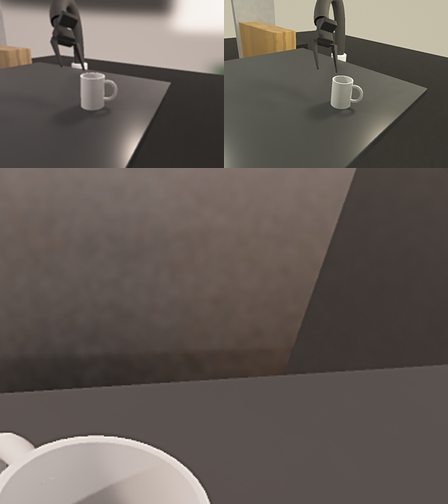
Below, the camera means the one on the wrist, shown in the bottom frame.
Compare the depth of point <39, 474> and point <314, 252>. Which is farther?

Point <314, 252>.

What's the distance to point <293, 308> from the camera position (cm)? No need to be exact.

89 cm.

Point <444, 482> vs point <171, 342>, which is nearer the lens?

Point <444, 482>.

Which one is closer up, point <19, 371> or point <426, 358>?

Point <19, 371>.

